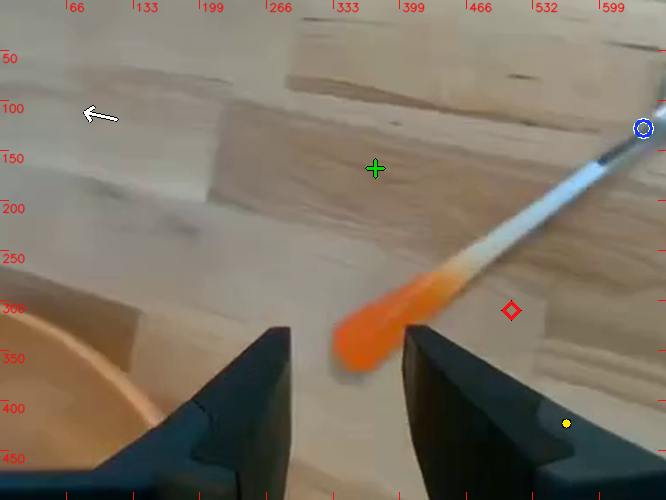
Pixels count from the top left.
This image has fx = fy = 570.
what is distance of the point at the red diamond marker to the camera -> 7.0 inches
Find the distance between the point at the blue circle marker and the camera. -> 6.6 inches
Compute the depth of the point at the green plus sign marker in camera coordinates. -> 7.5 inches
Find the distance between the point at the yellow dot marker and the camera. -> 2.8 inches
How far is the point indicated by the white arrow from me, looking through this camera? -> 8.8 inches
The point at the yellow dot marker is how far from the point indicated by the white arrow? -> 8.4 inches
